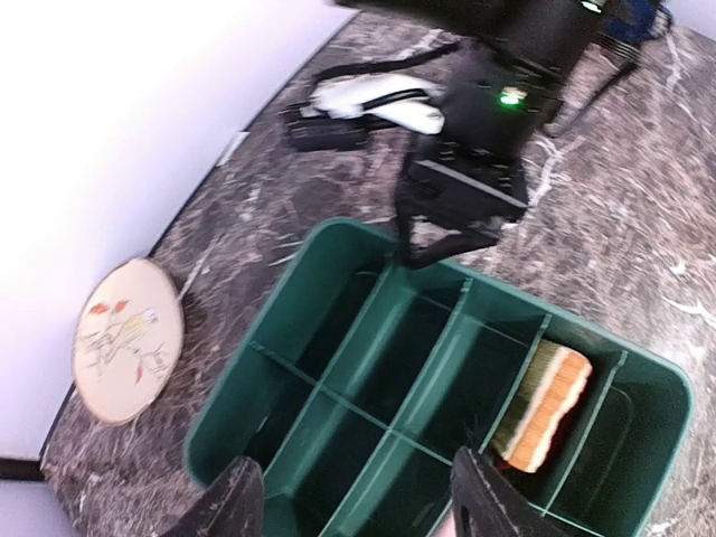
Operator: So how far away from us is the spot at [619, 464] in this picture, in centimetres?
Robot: That's 21.7 centimetres.
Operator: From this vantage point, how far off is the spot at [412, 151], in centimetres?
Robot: Somewhere near 18.3 centimetres.
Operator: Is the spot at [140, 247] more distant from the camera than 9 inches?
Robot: yes
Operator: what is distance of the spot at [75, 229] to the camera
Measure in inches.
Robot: Around 15.3 inches.
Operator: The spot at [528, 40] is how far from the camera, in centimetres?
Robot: 12.9 centimetres from the camera.
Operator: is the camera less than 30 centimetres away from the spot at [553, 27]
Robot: yes
